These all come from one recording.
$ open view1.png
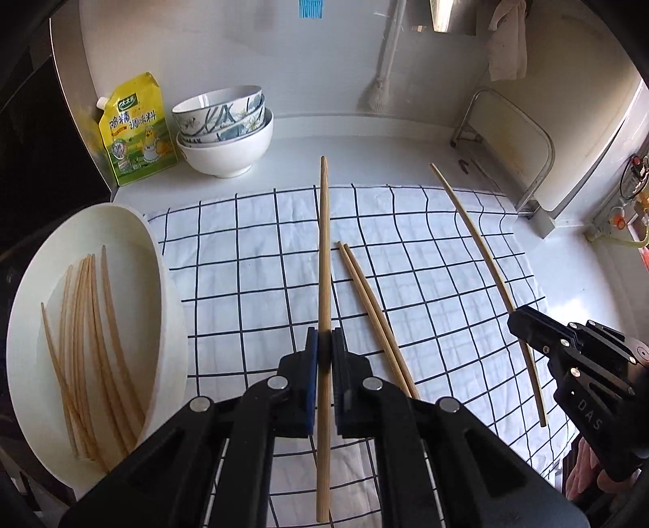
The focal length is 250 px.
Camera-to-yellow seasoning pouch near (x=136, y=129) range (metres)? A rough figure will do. 0.26 m
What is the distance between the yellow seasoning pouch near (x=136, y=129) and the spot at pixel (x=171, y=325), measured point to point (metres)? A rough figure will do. 0.35 m
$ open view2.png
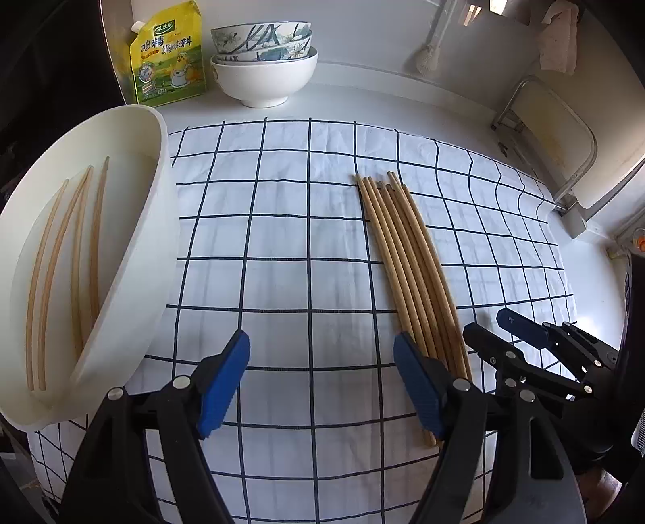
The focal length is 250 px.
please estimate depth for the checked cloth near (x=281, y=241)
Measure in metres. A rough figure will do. 0.19 m
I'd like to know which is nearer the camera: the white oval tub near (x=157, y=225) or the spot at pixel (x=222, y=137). the white oval tub near (x=157, y=225)
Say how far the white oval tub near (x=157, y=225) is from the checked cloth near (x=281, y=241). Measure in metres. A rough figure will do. 0.10 m
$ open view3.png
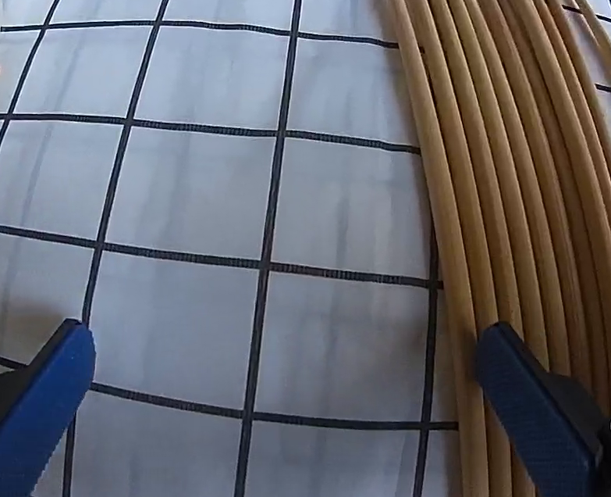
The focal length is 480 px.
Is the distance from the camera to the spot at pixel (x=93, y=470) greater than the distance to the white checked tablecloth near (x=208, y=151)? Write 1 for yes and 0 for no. 0
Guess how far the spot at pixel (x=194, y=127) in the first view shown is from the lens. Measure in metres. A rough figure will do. 0.22 m
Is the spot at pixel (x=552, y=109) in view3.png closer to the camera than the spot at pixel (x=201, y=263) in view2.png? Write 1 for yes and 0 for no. 1
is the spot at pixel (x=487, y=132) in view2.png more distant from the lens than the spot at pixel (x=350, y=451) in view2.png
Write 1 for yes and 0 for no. 1
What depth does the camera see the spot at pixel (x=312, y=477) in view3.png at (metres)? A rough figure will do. 0.11 m
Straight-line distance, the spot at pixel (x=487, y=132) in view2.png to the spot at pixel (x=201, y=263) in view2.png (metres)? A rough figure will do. 0.51 m
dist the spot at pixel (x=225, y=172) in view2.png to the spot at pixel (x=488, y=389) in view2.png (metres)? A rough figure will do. 0.31 m
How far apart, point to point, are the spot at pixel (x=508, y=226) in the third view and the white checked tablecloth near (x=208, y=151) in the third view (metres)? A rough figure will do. 0.09 m
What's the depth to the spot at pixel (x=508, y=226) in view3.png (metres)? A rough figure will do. 0.13 m
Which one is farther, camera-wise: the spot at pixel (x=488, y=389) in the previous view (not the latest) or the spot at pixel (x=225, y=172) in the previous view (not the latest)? the spot at pixel (x=225, y=172) in the previous view (not the latest)
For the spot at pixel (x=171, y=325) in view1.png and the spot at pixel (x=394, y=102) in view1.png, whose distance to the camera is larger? the spot at pixel (x=394, y=102) in view1.png
